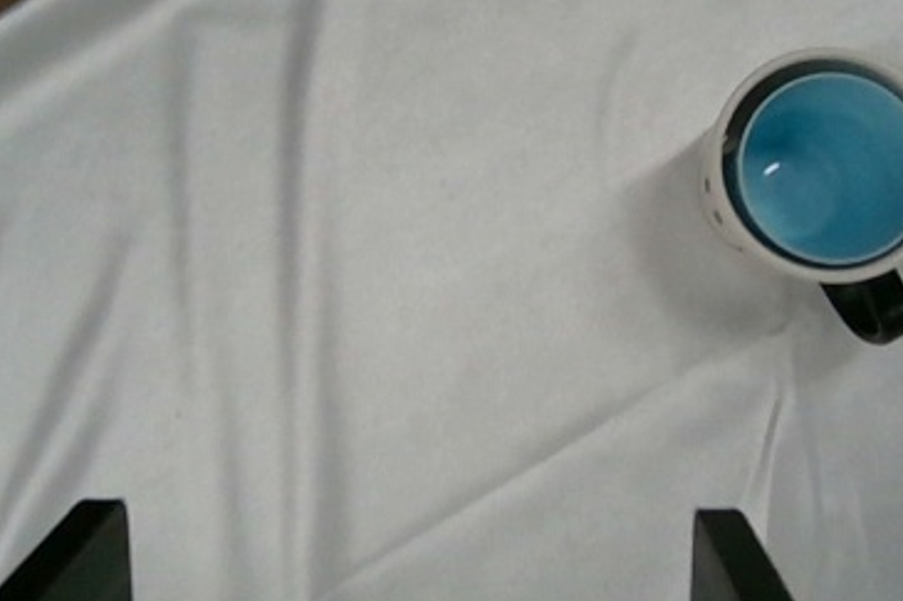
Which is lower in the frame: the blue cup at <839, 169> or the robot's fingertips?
the robot's fingertips
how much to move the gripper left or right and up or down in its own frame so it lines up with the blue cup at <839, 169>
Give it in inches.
right by 7.1 inches, up by 1.8 inches
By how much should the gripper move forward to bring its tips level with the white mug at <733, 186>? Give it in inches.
about 9.0 inches
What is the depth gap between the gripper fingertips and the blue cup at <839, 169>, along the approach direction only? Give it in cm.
about 28.9 centimetres
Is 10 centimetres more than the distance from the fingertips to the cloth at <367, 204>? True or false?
false
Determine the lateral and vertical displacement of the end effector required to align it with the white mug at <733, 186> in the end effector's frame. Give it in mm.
right by 116 millimetres, up by 43 millimetres
